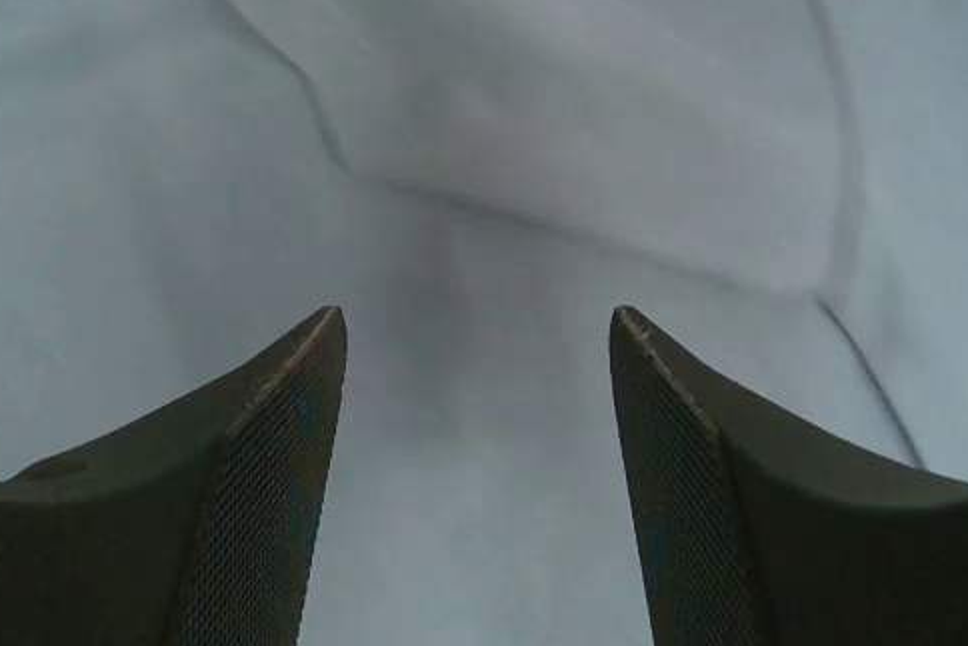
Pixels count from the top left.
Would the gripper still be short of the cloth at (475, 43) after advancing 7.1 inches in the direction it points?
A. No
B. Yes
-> A
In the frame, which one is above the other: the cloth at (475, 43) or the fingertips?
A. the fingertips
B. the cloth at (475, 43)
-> B
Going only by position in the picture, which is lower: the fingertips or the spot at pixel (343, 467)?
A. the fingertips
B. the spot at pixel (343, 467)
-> B
